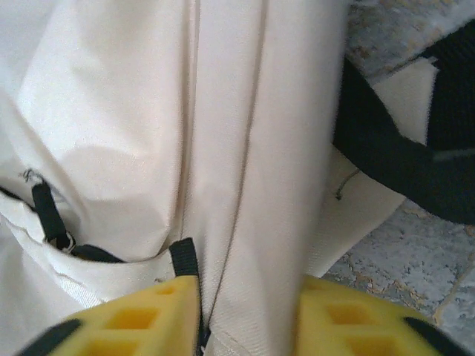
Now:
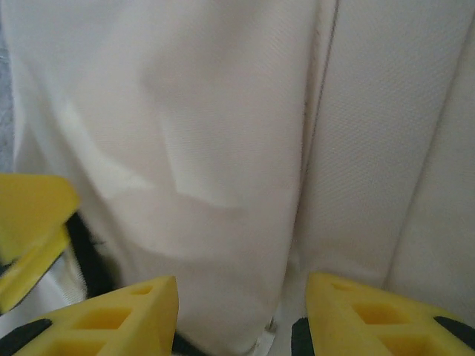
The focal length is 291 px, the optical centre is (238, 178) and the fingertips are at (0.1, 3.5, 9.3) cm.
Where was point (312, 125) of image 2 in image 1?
[190, 88]
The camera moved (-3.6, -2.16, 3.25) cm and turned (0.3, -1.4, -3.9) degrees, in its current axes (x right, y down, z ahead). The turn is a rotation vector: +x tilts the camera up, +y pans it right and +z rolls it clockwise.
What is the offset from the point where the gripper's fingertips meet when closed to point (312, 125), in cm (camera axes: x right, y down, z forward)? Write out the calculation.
Same point in image 1: (190, 88)
Lens distortion: small
Without the rotation = (190, 88) rotated by (-0.3, 1.4, 3.9) degrees = (203, 87)
Parallax in x = 203 - 312 = -109 px
Pixels from centre = 203 - 238 = -35 px
Depth = (focal length * move right - pixels from centre * move ahead) / parallax = (291 * (-3.6) - (-35) * 3.25) / (-109) = (-1047.6 - (-113.75)) / (-109) = -933.85 / (-109) = 8.6 cm
Right of the camera = (x - centre x) * depth / focal length = (312 - 238) * 8.6 / 291 = 2.2 cm
Down from the camera = (y - centre y) * depth / focal length = (125 - 178) * 8.6 / 291 = -1.6 cm
Offset = (right, down, depth) - fingertips = (2.2, -1.6, 8.6) - (0.1, 3.5, 9.3) = (2.1, -5.1, -0.7) cm
Between the fingers? no
